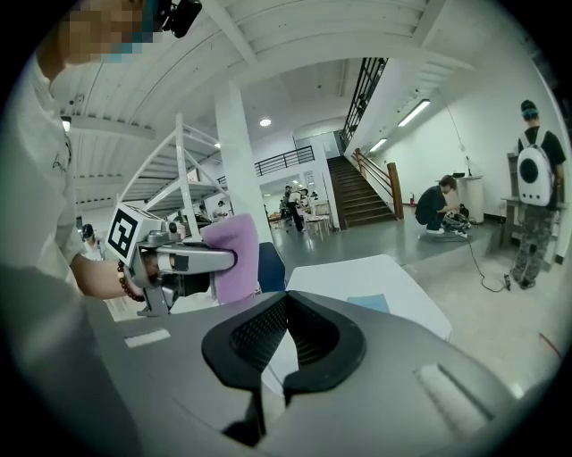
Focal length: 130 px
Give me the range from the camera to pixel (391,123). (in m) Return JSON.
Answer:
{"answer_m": 2.74}
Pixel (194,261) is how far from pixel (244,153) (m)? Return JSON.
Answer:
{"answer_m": 1.31}
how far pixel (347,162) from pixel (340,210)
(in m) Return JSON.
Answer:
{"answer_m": 3.83}
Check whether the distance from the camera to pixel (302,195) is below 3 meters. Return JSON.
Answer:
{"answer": false}
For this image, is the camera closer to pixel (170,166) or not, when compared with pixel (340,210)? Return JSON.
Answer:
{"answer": true}
